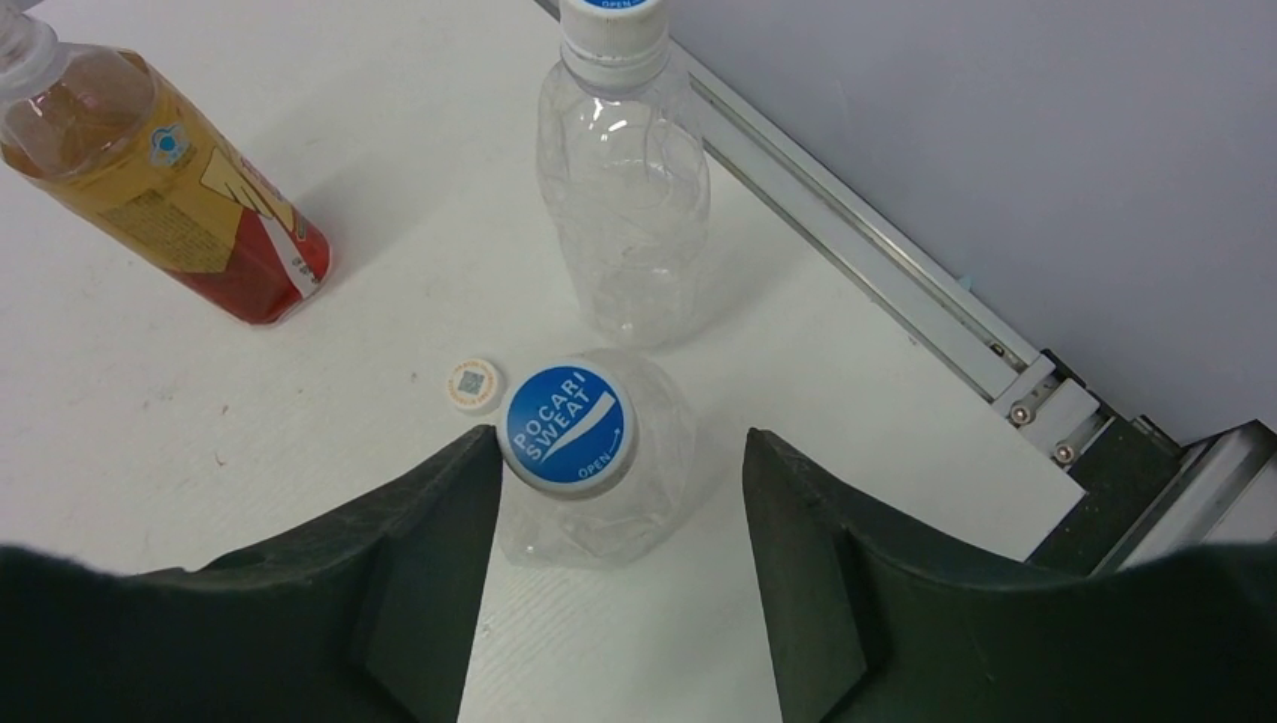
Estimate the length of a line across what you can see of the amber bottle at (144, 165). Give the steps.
Real size ~ 6.6 cm
Edges: (100, 230), (190, 101)
Size in pixels = sqrt((190 - 100)**2 + (230 - 101)**2) = 157 px
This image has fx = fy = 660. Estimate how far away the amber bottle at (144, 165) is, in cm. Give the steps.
Distance from the camera = focal length * real size / size in pixels = 660 * 6.6 / 157 = 27.7 cm
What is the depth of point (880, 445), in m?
0.34
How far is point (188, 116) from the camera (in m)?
0.27
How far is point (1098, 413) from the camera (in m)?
0.36
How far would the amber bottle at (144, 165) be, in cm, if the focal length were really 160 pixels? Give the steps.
Distance from the camera = focal length * real size / size in pixels = 160 * 6.6 / 157 = 6.7 cm
